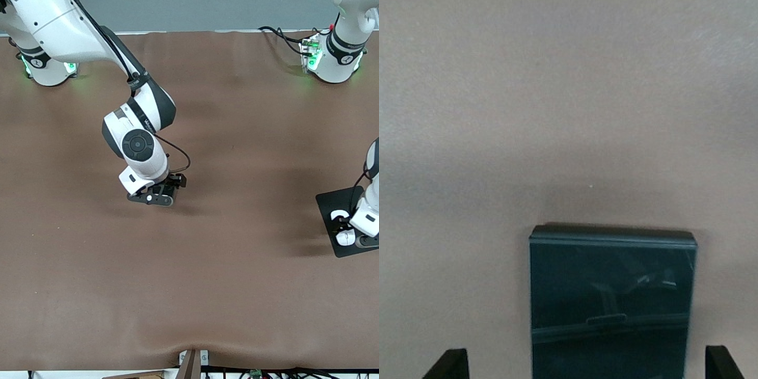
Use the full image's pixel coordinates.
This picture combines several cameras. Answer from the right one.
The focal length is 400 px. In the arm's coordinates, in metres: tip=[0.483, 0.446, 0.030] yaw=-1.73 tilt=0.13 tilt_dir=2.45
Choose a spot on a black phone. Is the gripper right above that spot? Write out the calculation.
Black phone: pixel (612, 316)
Going straight down, the gripper lands at: (591, 335)
Gap right in the picture ≈ 0.009 m
Gap up in the picture ≈ 0.008 m
Picture right, in the arm's axes = (cos(yaw), sin(yaw)) = (cos(-1.73), sin(-1.73)) = (-0.159, -0.987)
Picture up, in the arm's axes = (-sin(yaw), cos(yaw)) = (0.987, -0.159)
Move = gap right * picture right + gap up * picture up = 0.009 * (-0.159, -0.987) + 0.008 * (0.987, -0.159) = (0.006, -0.010) m
New position = tip + move = (0.483, 0.446) + (0.006, -0.010) = (0.489, 0.436) m
Length of the move = sqrt(0.006^2 + (-0.010)^2) = 0.012 m
Lined up (within 0.02 m)? 0.012 < 0.02, so yes
